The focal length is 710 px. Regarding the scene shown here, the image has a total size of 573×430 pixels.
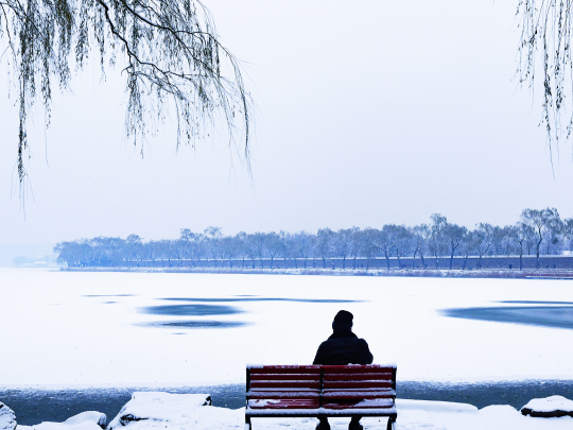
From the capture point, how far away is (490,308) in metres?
34.1

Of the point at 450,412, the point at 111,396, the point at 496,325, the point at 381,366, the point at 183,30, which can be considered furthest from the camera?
the point at 496,325

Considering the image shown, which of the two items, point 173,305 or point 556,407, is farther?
point 173,305

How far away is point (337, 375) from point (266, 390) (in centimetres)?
72

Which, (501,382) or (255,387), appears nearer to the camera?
(255,387)

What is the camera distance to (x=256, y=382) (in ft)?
23.3

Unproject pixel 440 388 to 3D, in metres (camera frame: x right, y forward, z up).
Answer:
(2.84, 13.11, -3.17)

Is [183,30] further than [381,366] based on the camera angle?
No

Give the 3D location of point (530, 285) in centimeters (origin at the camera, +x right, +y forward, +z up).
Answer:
(2191, 6373, -628)

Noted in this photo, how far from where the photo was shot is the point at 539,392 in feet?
41.2

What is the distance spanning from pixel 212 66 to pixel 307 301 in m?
36.4

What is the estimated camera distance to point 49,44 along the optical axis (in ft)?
17.6

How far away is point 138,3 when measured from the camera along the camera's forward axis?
5.47 metres

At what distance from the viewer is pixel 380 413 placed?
22.4 ft

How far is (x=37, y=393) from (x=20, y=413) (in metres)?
1.85

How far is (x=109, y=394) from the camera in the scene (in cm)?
1271

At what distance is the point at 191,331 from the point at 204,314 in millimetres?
7490

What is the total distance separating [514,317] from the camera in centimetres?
2841

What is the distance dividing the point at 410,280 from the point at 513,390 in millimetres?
66654

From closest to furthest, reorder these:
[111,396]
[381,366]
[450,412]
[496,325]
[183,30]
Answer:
[183,30] → [381,366] → [450,412] → [111,396] → [496,325]

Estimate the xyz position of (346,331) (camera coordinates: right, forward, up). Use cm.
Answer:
(66, 785, -128)

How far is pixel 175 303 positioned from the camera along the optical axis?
39.9 m

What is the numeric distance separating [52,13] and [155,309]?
99.4 ft
